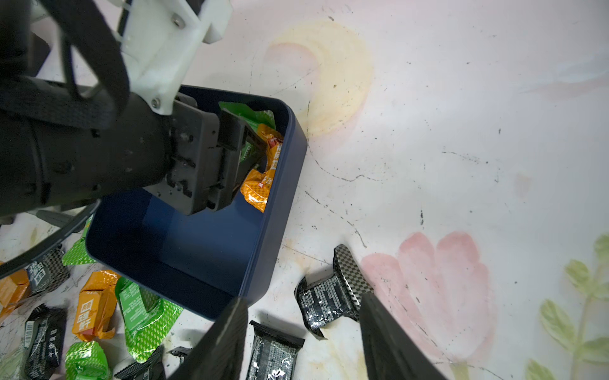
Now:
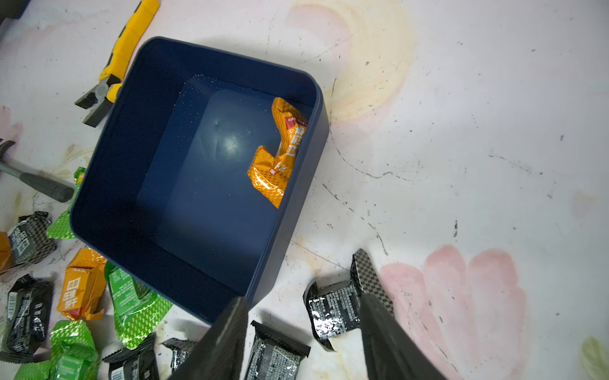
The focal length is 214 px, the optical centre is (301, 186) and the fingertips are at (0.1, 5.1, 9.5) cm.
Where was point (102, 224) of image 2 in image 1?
[113, 246]
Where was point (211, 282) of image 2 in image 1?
[212, 290]
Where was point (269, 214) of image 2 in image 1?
[261, 224]
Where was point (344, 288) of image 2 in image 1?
[329, 280]
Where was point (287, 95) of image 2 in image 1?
[267, 120]
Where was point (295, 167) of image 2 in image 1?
[276, 177]
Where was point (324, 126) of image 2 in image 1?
[301, 141]
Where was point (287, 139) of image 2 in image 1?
[271, 156]
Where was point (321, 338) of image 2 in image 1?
[313, 328]
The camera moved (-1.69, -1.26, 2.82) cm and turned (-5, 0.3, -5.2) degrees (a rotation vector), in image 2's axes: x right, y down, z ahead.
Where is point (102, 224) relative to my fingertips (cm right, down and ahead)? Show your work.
Same point in image 1: (113, 246)
Lens distortion: small, but non-square pixels can throw off triangulation
Depth: about 21.1 cm
Right of the camera: about -19.7 cm
Down from the camera: about 3.5 cm
From the fingertips = (right, down, depth) - fingertips = (-19.7, 3.5, 21.1) - (0.1, 5.1, 9.5) = (-19.8, -1.6, 11.6) cm
Would the fingertips close on that exact spot? no
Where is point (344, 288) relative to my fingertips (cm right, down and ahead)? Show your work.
Same point in image 1: (329, 280)
Lens distortion: small
Without the rotation = (329, 280) rotated by (5, -0.3, 5.2) degrees = (319, 260)
Shift in y = 260 - 288 = -28 px
Pixels from centre = 260 - 186 = 74 px
Depth = (focal length * move down - pixels from centre * move ahead) / shift = (214 * (-1.26) - 74 * 2.82) / (-28) = (-269.64 - 208.68) / (-28) = -478.32 / (-28) = 17.1 cm
Right of the camera: about 3.5 cm
Down from the camera: about 7.6 cm
From the fingertips = (right, down, depth) - fingertips = (3.5, 7.6, 17.1) - (0.1, 5.1, 9.5) = (3.4, 2.5, 7.6) cm
Would the fingertips close on that exact spot? no
